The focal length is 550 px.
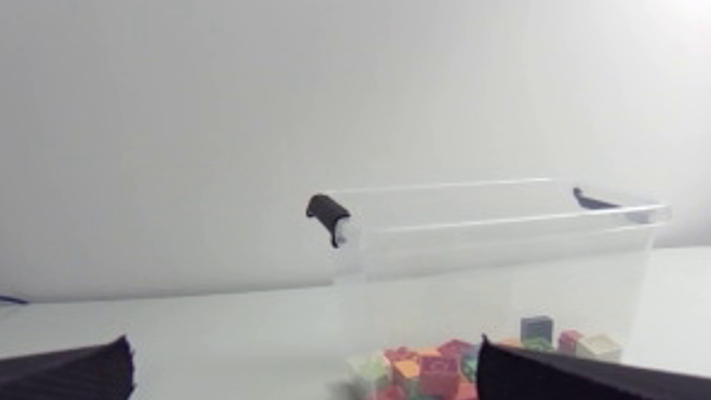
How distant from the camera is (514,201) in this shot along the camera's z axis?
556mm

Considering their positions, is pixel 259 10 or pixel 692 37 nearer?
pixel 259 10

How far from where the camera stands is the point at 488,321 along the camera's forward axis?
0.388 metres

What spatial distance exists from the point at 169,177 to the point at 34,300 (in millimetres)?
295

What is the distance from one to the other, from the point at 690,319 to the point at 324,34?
63.5 centimetres

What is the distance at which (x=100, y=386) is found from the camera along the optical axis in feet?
0.294

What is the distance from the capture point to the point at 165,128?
2.421 feet

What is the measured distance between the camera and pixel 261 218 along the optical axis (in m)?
0.788

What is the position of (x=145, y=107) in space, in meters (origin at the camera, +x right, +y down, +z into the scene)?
(-0.295, -0.134, 0.727)

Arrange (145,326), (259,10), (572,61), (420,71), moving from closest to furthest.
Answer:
(145,326), (259,10), (420,71), (572,61)

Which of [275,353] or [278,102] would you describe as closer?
[275,353]

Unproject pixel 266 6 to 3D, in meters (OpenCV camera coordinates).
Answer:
(-0.124, -0.279, 0.742)

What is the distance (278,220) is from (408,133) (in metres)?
0.233

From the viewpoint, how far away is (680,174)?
94.9 cm

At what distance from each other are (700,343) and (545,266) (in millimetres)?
310

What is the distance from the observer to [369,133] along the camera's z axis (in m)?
0.803

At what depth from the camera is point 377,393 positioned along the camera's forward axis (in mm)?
387

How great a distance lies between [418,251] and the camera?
0.346 m

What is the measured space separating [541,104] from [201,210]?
1.850ft

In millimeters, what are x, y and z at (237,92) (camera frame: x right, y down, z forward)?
(-166, -153, 753)

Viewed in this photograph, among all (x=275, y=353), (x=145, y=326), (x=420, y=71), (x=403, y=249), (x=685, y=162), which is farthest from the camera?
(x=685, y=162)

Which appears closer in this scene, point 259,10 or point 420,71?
point 259,10

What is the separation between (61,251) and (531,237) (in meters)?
0.670
